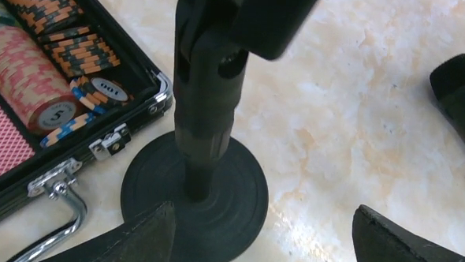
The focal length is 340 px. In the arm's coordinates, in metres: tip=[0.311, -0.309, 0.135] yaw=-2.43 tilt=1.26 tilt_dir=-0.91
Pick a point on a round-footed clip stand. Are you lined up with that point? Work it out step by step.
Round-footed clip stand: pixel (221, 221)
Where the gripper would land if it went straight down: (234, 252)
Offset right in the picture: about -0.011 m
Offset up in the picture: about 0.021 m
Picture right, in the arm's axes = (cos(yaw), sin(yaw)) = (cos(-2.43), sin(-2.43)) = (-0.757, -0.653)
Picture up, in the arm's axes = (-sin(yaw), cos(yaw)) = (0.653, -0.757)
Move = offset right * picture right + offset up * picture up = -0.011 * (-0.757, -0.653) + 0.021 * (0.653, -0.757) = (0.022, -0.009) m
Goal = tip + move = (0.311, -0.309) + (0.022, -0.009) = (0.333, -0.318) m
Length of the move = sqrt(0.022^2 + (-0.009)^2) = 0.024 m
Lined up (within 0.02 m)? 0.024 >= 0.02, so no
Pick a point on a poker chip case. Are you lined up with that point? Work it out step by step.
Poker chip case: pixel (56, 88)
Where the gripper would land if it went straight down: (234, 252)
Offset right in the picture: about -0.126 m
Offset up in the picture: about 0.096 m
Picture right, in the arm's axes = (cos(yaw), sin(yaw)) = (cos(-2.43), sin(-2.43)) = (-0.757, -0.653)
Picture up, in the arm's axes = (-sin(yaw), cos(yaw)) = (0.653, -0.757)
Move = offset right * picture right + offset up * picture up = -0.126 * (-0.757, -0.653) + 0.096 * (0.653, -0.757) = (0.158, 0.010) m
Goal = tip + move = (0.311, -0.309) + (0.158, 0.010) = (0.469, -0.299) m
Length of the move = sqrt(0.158^2 + 0.010^2) = 0.158 m
Lined up (within 0.02 m)? 0.158 >= 0.02, so no
